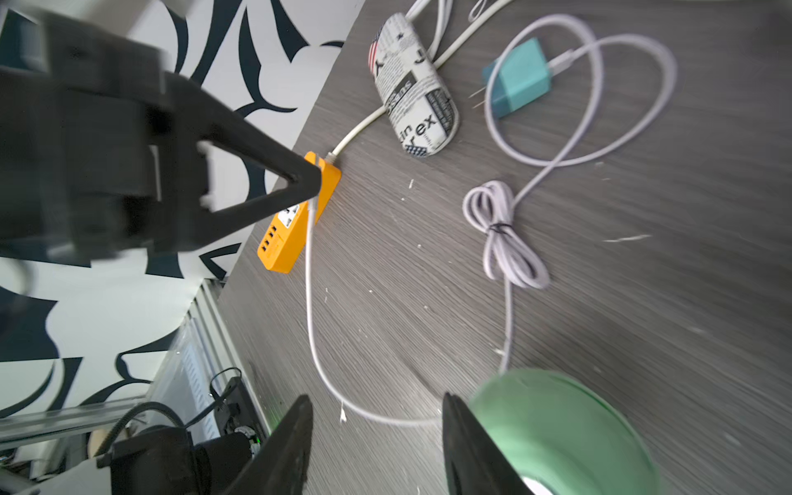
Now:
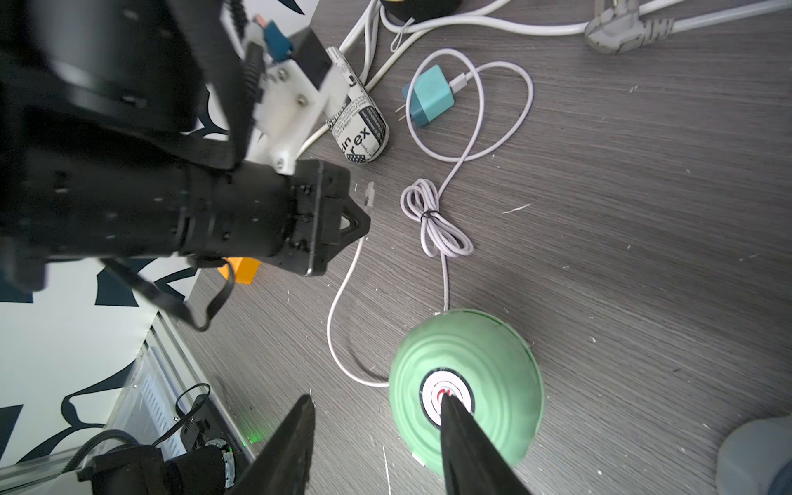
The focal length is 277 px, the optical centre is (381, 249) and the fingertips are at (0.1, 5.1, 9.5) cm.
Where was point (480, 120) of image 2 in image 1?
[590, 114]
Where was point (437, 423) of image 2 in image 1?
out of view
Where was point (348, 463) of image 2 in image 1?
[376, 492]
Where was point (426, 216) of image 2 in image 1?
[494, 230]
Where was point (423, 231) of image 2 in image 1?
[488, 247]
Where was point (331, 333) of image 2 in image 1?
[369, 344]
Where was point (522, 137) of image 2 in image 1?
[648, 142]
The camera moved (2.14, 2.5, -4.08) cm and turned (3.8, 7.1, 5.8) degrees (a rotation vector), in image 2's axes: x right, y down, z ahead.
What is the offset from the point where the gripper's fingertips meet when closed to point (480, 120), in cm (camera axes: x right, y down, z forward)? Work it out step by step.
Match in image 1: (590, 114)
Lens distortion: small
With the camera's turn undone = (590, 114) rotated by (-3.8, -7.1, -5.8) degrees = (524, 129)
Parallax in x = 524 - 480 = 44 px
Pixels from centre = 524 - 381 = 143 px
Depth = (focal length × move right - pixels from centre × move ahead) / parallax = (277 × 2.14 - 143 × (-4.08)) / 44 = (592.78 - (-583.44)) / 44 = 1176.22 / 44 = 26.7 cm
Right of the camera ≈ 9.6 cm
Down from the camera ≈ -11.7 cm
Offset = (right, down, depth) - fingertips = (9.6, -11.7, 26.7) - (0.1, 5.1, 9.5) = (9.5, -16.8, 17.2) cm
Would closing now pinch that exact spot? no
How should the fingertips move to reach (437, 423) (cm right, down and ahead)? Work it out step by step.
Match in image 1: out of view, so can't triangulate
Depth by eye ≈ 14.4 cm
Right of the camera ≈ 2.9 cm
Down from the camera ≈ 8.4 cm
Offset = (right, down, depth) - fingertips = (2.9, 8.4, 14.4) - (0.1, 5.1, 9.5) = (2.8, 3.3, 4.9) cm
Would closing now pinch that exact spot? no
